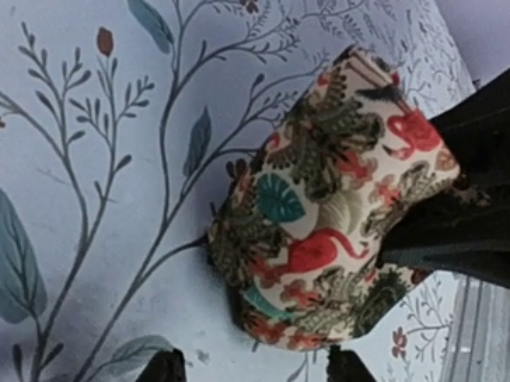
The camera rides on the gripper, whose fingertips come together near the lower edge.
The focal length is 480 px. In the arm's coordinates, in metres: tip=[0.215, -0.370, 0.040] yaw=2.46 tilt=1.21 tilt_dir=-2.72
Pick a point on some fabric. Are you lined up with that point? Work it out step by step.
Fabric: at (304, 220)
Going straight down, the gripper lands at: (153, 370)
Error right in the picture ≈ 0.015 m
Error up in the picture ≈ 0.038 m
Picture right, in the arm's axes = (cos(yaw), sin(yaw)) = (cos(2.46), sin(2.46)) = (-0.777, 0.630)
Picture up, in the arm's axes = (-sin(yaw), cos(yaw)) = (-0.630, -0.777)
Move = error right · picture right + error up · picture up = 0.015 · (-0.777, 0.630) + 0.038 · (-0.630, -0.777) = (-0.036, -0.020) m
Goal = tip + move = (0.215, -0.370) + (-0.036, -0.020) = (0.179, -0.390) m
Distance to move = √((-0.036)² + (-0.020)²) = 0.041 m
Lined up (within 0.02 m)? 0.041 ≥ 0.02, so no
